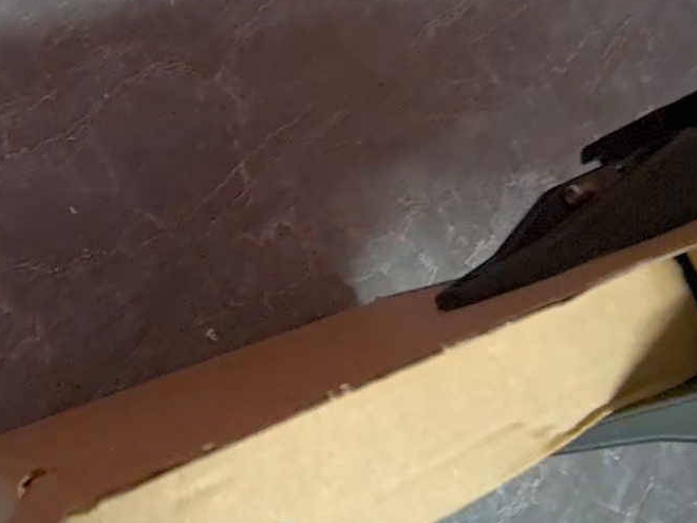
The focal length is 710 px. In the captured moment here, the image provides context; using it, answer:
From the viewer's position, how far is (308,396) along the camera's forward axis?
172 mm

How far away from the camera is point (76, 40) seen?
300 mm

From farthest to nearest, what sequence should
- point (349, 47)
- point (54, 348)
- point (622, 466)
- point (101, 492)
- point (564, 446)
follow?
point (622, 466) → point (349, 47) → point (54, 348) → point (564, 446) → point (101, 492)

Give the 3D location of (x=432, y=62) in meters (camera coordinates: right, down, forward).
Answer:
(0.045, -0.110, 0.440)

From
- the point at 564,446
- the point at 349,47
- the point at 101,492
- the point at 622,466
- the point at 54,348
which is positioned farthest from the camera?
the point at 622,466

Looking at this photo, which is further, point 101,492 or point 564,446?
point 564,446

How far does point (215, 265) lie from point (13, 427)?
0.365 ft

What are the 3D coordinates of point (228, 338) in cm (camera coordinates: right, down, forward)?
(-5.5, 3.2, 32.4)

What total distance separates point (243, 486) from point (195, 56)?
23.8 centimetres

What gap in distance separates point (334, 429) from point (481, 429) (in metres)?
0.043

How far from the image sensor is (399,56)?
1.393 feet

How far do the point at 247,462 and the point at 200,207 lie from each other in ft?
0.624

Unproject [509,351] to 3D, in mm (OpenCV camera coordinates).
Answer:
(36, 19, 201)

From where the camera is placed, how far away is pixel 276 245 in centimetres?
34.8

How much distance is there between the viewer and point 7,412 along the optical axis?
257 mm

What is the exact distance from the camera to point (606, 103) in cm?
53.1

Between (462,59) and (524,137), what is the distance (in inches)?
2.28

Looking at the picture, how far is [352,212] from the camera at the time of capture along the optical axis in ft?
1.249

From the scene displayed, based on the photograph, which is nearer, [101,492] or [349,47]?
[101,492]

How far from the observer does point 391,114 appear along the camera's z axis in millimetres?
411

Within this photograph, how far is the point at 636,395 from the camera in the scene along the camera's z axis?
22.8 centimetres

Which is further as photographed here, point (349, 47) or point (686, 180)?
point (349, 47)

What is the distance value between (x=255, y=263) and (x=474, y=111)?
18.2 centimetres
